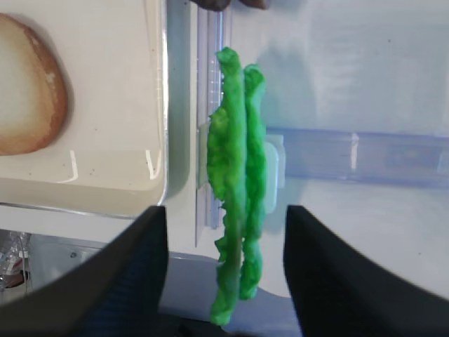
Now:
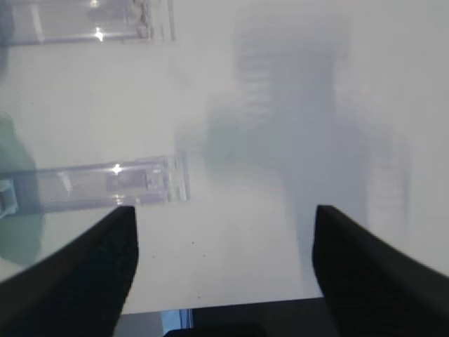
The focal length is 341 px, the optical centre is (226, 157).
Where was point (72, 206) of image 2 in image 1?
[341, 176]
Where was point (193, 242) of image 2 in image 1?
out of view
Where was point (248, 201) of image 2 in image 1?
out of view
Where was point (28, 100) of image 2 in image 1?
[326, 47]
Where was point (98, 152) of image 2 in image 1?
[390, 118]
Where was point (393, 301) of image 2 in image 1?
on the gripper
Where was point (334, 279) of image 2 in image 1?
on the gripper
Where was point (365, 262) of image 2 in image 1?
on the gripper
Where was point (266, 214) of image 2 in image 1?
out of view
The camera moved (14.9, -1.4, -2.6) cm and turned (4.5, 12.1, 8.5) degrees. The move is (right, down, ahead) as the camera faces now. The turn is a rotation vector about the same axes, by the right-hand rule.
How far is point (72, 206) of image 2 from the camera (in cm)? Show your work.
In image 1: (341, 176)
Lens distortion: small
Without the rotation = (341, 176) rotated by (-4.5, -12.1, -8.5) degrees = (269, 190)
Shift in x = 269 − 72 = 197 px
Pixels from centre = 269 − 226 = 43 px
Depth = (focal length × move right − pixels from centre × move ahead) ÷ shift = (341 × 14.9 − 43 × (-2.6)) ÷ 197 = (5080.9 − (-111.8)) ÷ 197 = 5192.7 ÷ 197 = 26.4 cm
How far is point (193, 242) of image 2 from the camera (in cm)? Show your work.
In image 1: out of view, so can't triangulate
Depth ≈ 28.0 cm
